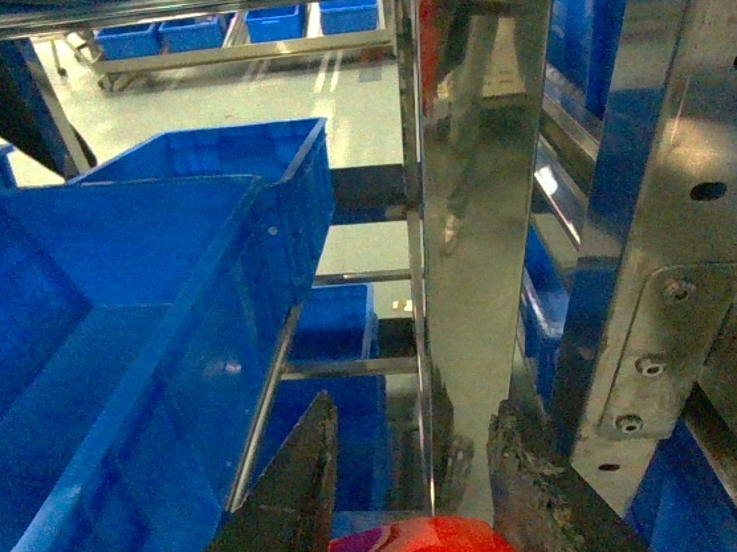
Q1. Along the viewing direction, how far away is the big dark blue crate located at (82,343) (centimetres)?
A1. 60.0

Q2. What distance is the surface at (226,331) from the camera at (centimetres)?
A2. 43.1

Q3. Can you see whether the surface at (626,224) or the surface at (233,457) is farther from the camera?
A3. surface at (233,457)

